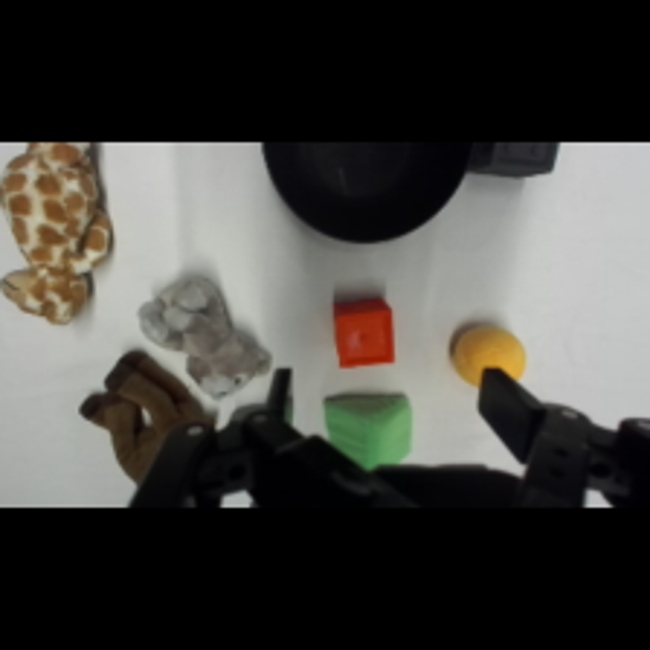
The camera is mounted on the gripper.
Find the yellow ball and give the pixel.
(486, 352)
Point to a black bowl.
(367, 187)
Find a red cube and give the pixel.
(364, 332)
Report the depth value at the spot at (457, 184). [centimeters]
30.0 cm.
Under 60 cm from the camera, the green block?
Yes.
